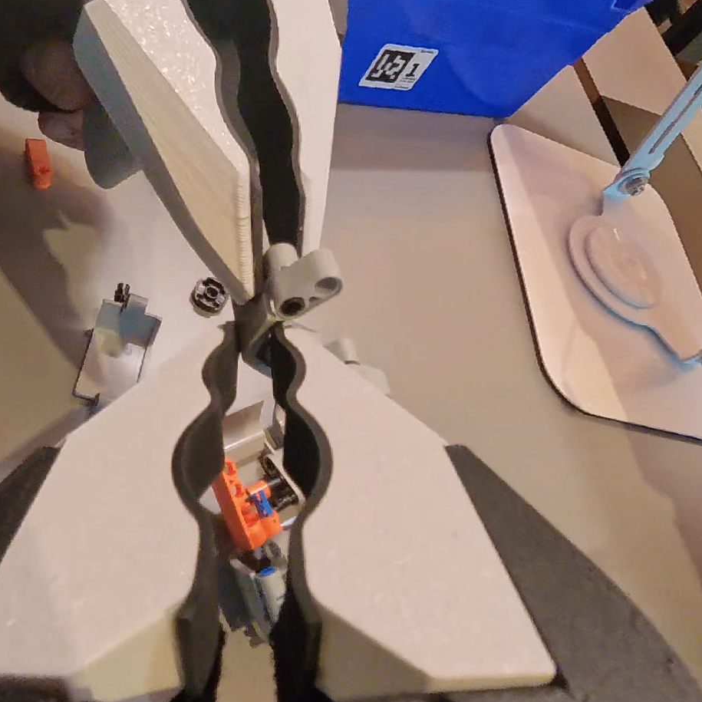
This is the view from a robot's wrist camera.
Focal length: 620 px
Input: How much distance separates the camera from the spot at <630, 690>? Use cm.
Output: 6.6 centimeters
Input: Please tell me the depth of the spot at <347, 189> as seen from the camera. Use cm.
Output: 35.8 centimeters
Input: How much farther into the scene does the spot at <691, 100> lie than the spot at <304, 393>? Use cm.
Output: 31.5 centimeters
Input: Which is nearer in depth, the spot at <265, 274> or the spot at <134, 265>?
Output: The spot at <265, 274>
